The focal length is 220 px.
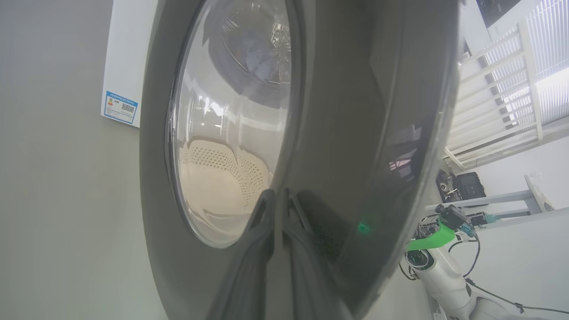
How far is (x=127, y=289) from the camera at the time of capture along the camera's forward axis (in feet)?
1.609

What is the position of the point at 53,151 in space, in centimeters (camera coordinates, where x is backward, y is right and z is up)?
(-49.7, -57.3, 4.8)

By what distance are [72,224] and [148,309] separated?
0.267 meters

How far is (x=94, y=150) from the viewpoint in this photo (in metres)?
0.542

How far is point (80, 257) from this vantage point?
462mm

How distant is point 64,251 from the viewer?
1.470 feet

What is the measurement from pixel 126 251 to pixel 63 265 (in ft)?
0.395

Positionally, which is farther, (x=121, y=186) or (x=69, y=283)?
(x=121, y=186)

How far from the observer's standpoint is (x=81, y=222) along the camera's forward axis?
48.9 centimetres

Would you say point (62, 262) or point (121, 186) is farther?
point (121, 186)

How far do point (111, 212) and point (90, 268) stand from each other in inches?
5.36

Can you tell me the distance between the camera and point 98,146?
543 mm

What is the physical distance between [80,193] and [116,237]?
0.464 ft

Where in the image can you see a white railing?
(502, 88)

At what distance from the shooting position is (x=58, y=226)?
1.509ft

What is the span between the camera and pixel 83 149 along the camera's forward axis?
0.527m

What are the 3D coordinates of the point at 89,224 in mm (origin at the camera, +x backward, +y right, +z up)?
(-498, -475, -129)
